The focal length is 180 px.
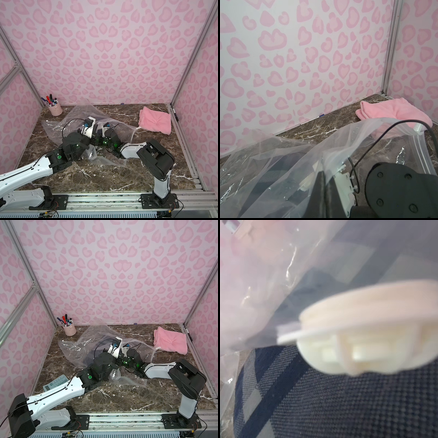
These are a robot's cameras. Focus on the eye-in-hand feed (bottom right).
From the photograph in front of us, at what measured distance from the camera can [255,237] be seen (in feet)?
1.334

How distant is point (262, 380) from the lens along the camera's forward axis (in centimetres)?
14.2

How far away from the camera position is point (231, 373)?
1.255 feet

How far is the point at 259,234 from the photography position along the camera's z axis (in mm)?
406

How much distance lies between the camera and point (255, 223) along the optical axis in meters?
0.393

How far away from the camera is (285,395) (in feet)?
0.385

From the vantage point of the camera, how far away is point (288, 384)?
0.121 m

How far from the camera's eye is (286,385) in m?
0.121

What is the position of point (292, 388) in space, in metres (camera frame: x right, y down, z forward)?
(-0.024, 0.037, 0.117)

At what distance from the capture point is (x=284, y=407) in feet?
0.373
